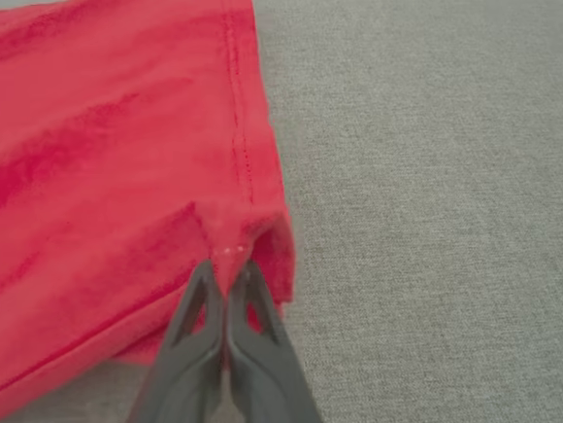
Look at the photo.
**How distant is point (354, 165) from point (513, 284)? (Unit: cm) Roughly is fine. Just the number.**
9

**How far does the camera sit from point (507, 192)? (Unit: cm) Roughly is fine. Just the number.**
24

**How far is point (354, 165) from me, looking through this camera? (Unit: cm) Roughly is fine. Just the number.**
24

